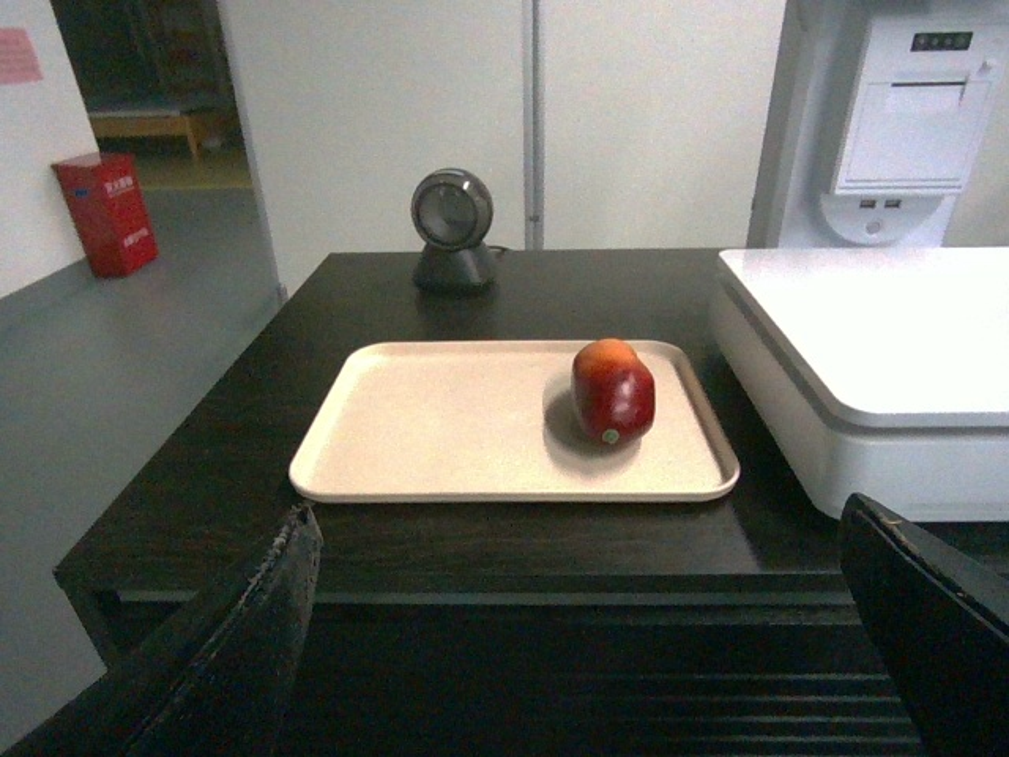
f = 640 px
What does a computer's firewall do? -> It monitors network traffic and blocks connections that its rules don't allow.
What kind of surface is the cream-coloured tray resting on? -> It is resting on a dark table.
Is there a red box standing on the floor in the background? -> Yes, there is.
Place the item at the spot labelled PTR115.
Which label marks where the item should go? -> The item should go at the spot labelled PTR115.
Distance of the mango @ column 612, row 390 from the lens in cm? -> 43.4 cm
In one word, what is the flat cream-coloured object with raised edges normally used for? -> Carrying
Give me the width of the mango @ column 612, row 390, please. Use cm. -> 5.7 cm
